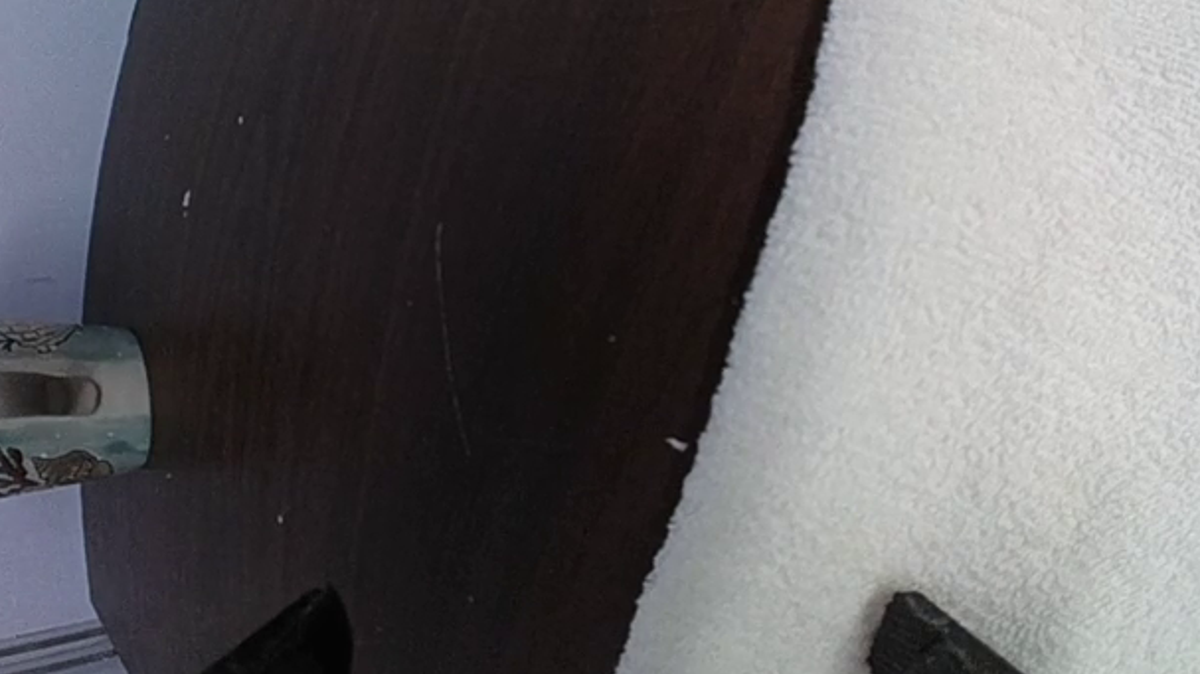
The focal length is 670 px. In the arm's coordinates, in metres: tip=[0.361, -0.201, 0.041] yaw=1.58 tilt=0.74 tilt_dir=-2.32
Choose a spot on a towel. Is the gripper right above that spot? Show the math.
Towel: pixel (969, 402)
Where the gripper would land: (692, 586)
Gap right in the picture: about 0.048 m
Gap up in the picture: about 0.037 m
Picture right, in the arm's axes = (cos(yaw), sin(yaw)) = (cos(1.58), sin(1.58)) = (-0.009, 1.000)
Picture up, in the arm's axes = (-sin(yaw), cos(yaw)) = (-1.000, -0.009)
Move = gap right * picture right + gap up * picture up = 0.048 * (-0.009, 1.000) + 0.037 * (-1.000, -0.009) = (-0.037, 0.048) m
Goal = tip + move = (0.361, -0.201) + (-0.037, 0.048) = (0.324, -0.153) m
Distance to move = sqrt((-0.037)^2 + 0.048^2) = 0.061 m
Lined up (within 0.02 m)? 0.061 >= 0.02, so no
